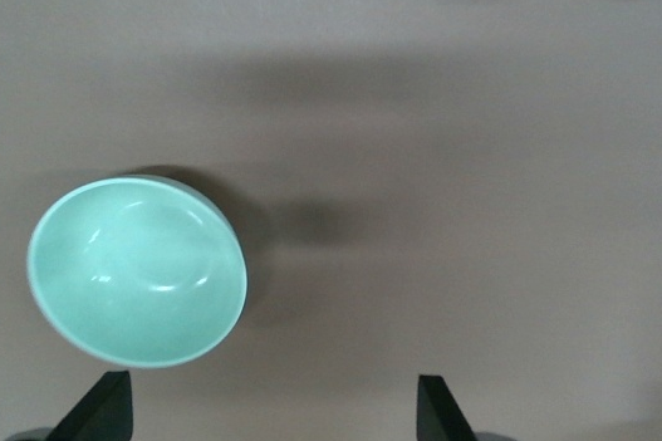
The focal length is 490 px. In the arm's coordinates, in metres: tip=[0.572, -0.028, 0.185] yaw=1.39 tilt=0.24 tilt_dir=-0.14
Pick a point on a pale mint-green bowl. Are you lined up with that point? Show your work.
Pale mint-green bowl: at (136, 259)
Spot straight below the gripper: (289, 197)
Error right in the picture: about -0.111 m
Error up in the picture: about -0.042 m
Picture right, in the arm's axes = (cos(yaw), sin(yaw)) = (cos(1.39), sin(1.39)) = (0.180, 0.984)
Picture up, in the arm's axes = (-sin(yaw), cos(yaw)) = (-0.984, 0.180)
Move = error right * picture right + error up * picture up = -0.111 * (0.180, 0.984) + (-0.042) * (-0.984, 0.180) = (0.021, -0.117) m
Goal = tip + move = (0.572, -0.028) + (0.021, -0.117) = (0.593, -0.145) m
Length of the move = sqrt(0.021^2 + (-0.117)^2) = 0.119 m
Lined up (within 0.02 m)? 0.119 >= 0.02, so no
